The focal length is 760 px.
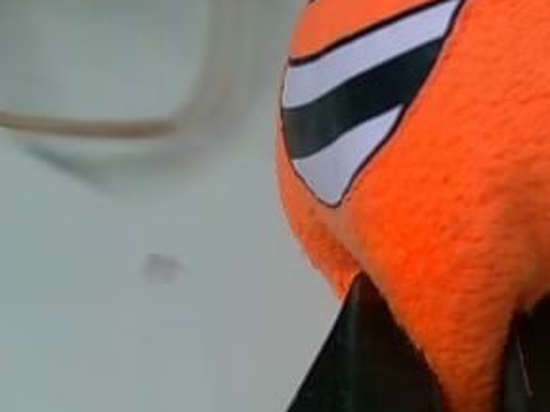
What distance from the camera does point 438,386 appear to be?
7.0 centimetres

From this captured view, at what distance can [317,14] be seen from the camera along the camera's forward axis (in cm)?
11.1

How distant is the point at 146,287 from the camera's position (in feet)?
0.614

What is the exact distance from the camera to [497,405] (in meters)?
0.071

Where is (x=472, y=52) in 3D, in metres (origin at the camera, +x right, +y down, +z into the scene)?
(0.021, -0.016, 0.077)

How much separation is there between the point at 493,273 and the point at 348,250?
0.023 metres

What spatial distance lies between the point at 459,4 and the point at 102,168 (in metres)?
0.147

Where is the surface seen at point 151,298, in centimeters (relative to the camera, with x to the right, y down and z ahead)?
(-2.9, 2.2, 18.5)

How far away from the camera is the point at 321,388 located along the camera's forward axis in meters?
0.072

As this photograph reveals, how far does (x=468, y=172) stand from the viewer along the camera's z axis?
0.070 m

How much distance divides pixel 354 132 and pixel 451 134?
0.56 inches

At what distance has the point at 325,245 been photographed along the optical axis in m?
0.097

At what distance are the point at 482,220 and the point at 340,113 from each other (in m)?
0.026

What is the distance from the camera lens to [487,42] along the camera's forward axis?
3.01 inches

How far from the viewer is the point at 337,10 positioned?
0.339ft

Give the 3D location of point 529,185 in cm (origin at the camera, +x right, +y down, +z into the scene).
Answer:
(2.4, -0.2, 6.9)
